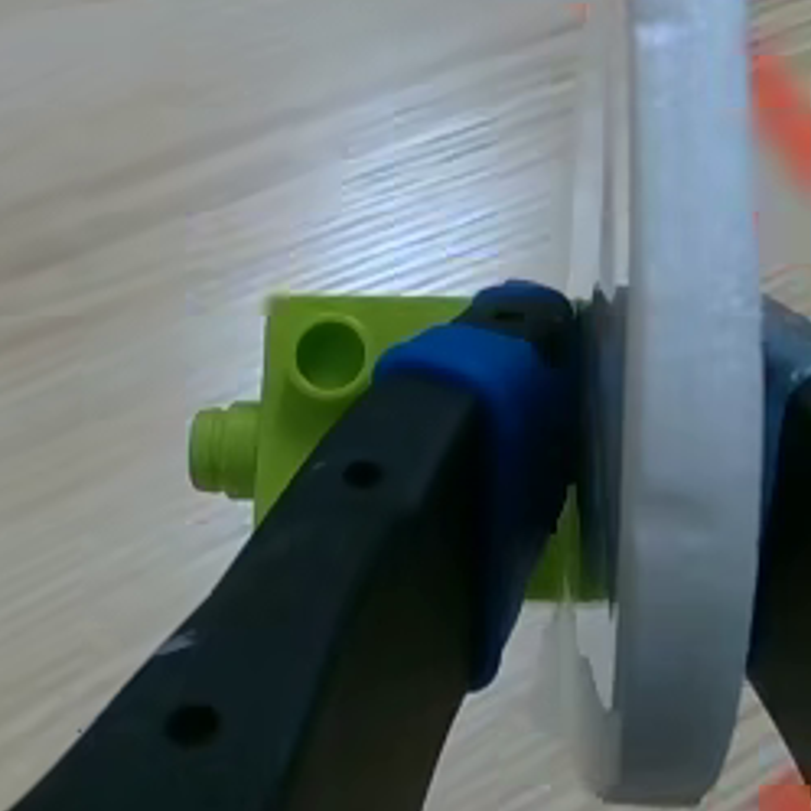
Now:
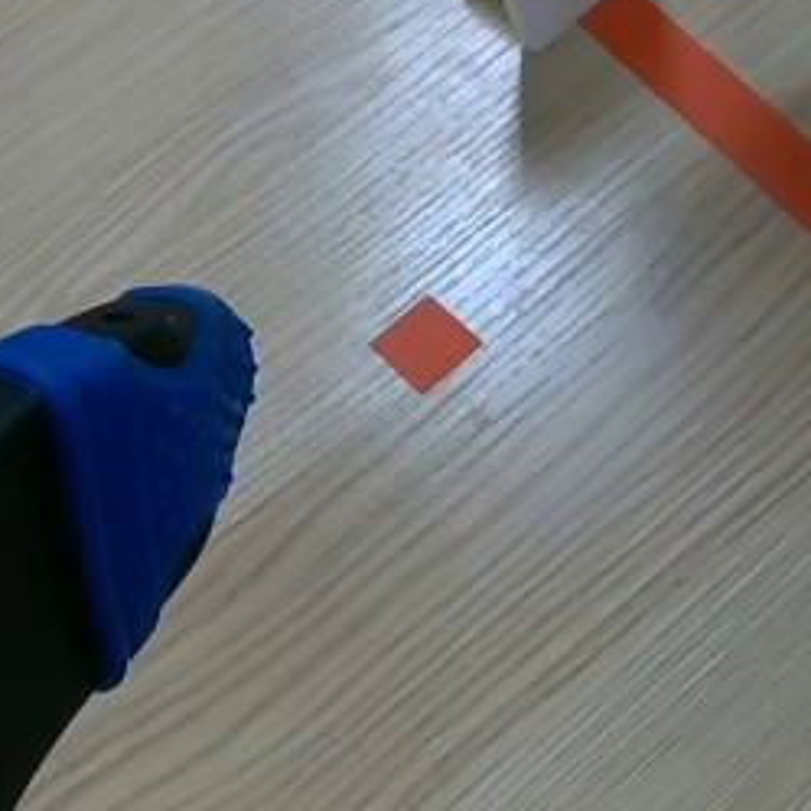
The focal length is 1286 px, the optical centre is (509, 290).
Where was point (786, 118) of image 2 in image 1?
out of view
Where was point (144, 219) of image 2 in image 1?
hidden
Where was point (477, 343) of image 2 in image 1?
out of view
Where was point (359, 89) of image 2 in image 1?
hidden
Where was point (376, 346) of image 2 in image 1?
out of view
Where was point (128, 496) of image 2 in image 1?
on the gripper
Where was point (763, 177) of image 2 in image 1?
out of view
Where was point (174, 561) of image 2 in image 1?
on the gripper
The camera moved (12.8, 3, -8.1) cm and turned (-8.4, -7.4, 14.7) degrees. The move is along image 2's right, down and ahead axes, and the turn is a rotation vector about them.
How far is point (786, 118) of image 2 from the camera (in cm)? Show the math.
Same point in image 1: out of view, so can't triangulate
Depth ≈ 34.1 cm
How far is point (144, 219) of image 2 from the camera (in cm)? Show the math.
Same point in image 1: hidden, so can't triangulate
Depth ≈ 34.1 cm
